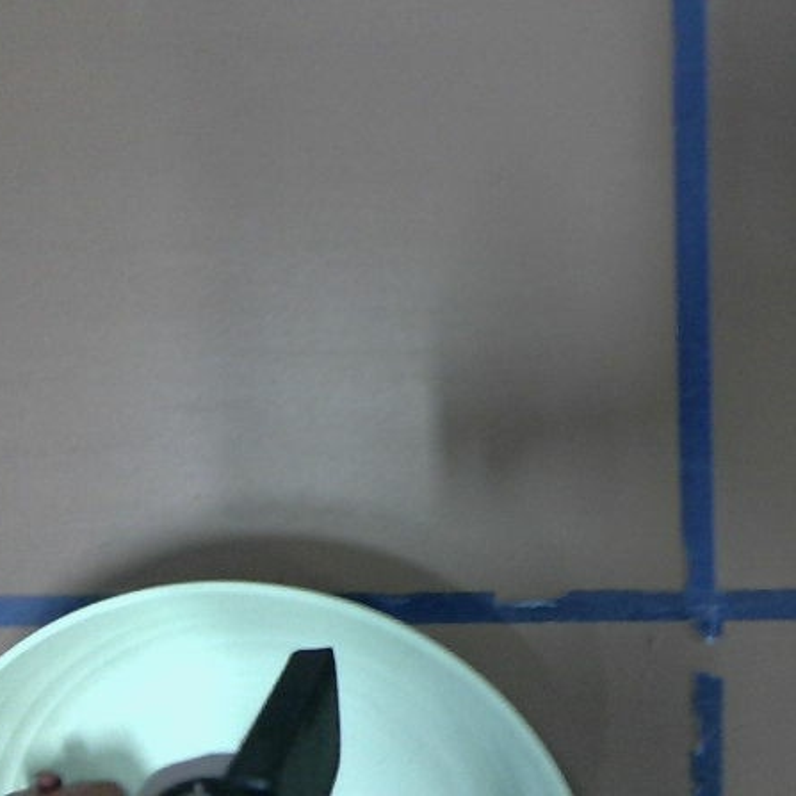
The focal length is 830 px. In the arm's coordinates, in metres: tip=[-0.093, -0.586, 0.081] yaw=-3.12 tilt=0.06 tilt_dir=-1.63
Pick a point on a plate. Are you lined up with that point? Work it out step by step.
Plate: at (148, 681)
Going straight down, the gripper lands at: (561, 545)
Offset right in the picture ≈ -0.125 m
Offset up in the picture ≈ -0.037 m
Picture right, in the arm's axes = (cos(yaw), sin(yaw)) = (cos(-3.12), sin(-3.12)) = (-1.000, -0.022)
Picture up, in the arm's axes = (-sin(yaw), cos(yaw)) = (0.022, -1.000)
Move = offset right × picture right + offset up × picture up = -0.125 × (-1.000, -0.022) + (-0.037) × (0.022, -1.000) = (0.124, 0.040) m
Target = tip + move = (-0.093, -0.586) + (0.124, 0.040) = (0.031, -0.546) m
Length of the move = √(0.124² + 0.040²) = 0.130 m
Lined up (within 0.02 m)? 0.130 ≥ 0.02, so no
